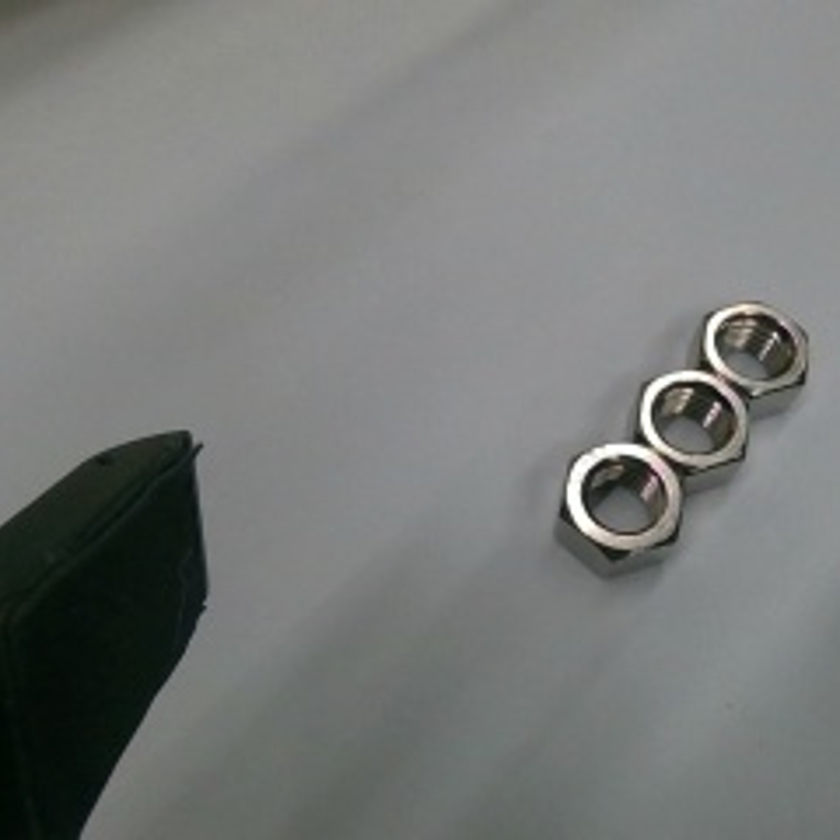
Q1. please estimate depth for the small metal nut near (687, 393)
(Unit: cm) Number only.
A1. 14.9

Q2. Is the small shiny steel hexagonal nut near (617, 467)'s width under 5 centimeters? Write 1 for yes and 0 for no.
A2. 1

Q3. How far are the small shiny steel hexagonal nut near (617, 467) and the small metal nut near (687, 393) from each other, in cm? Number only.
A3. 2.2

